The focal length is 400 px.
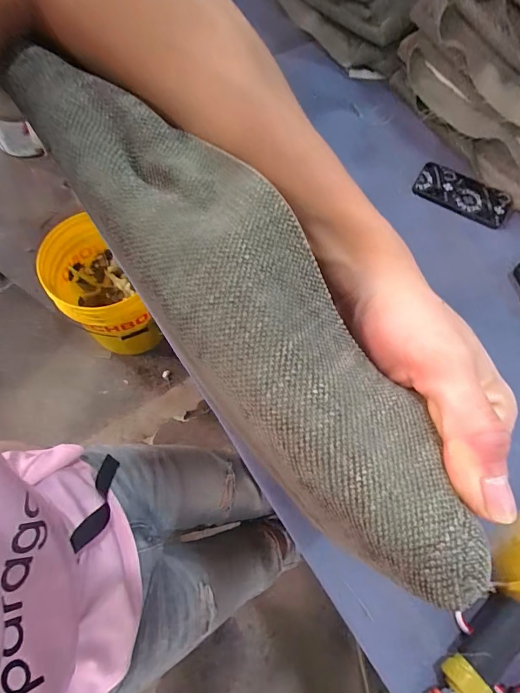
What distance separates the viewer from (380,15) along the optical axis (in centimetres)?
71.8

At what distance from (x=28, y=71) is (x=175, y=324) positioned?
0.159m

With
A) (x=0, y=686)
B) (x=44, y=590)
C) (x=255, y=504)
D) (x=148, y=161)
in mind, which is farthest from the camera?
(x=255, y=504)

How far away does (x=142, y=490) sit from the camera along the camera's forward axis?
57.9cm

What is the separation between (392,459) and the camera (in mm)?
151

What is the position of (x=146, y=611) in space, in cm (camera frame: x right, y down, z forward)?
(-14.8, 34.4, 51.9)

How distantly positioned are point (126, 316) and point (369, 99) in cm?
74.4

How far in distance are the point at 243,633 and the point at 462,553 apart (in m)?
1.125

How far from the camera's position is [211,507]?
66.7 cm

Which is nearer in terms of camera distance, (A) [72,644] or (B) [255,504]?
(A) [72,644]

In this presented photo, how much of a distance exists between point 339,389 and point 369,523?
0.050 meters

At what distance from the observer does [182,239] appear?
16.8 centimetres

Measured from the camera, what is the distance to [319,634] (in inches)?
40.53

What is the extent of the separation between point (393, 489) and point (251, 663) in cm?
115.0

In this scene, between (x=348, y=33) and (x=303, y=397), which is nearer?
(x=303, y=397)

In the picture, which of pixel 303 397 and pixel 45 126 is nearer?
pixel 303 397

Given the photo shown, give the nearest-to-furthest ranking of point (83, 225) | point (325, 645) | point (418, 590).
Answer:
point (418, 590) → point (325, 645) → point (83, 225)

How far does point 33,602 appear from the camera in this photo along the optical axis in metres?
0.321

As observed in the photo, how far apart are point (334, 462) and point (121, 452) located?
20.77 inches

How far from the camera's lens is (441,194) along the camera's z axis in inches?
27.41

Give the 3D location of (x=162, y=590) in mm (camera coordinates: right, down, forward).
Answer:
(-130, 327, 536)

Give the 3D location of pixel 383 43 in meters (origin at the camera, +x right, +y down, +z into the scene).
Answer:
(0.232, -0.570, 0.764)

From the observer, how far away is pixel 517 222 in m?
0.676
